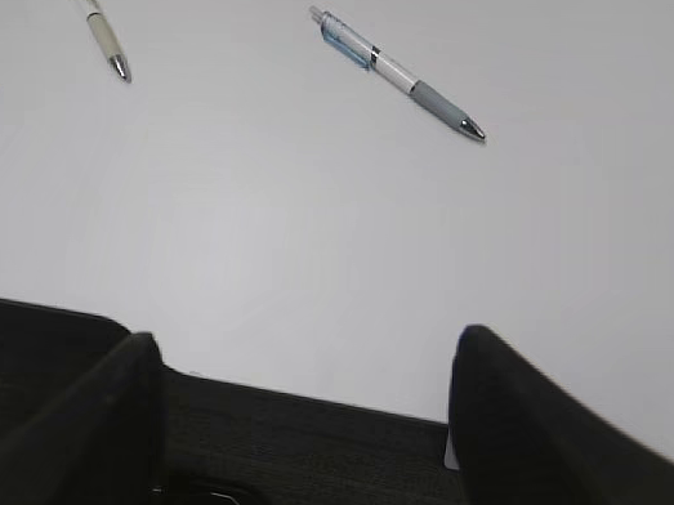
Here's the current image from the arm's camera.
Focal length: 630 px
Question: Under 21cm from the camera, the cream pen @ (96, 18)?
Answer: no

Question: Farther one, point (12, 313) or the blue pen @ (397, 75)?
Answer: point (12, 313)

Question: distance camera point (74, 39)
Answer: approx. 42.8cm

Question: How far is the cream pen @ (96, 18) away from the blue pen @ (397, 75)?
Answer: approx. 20.7cm

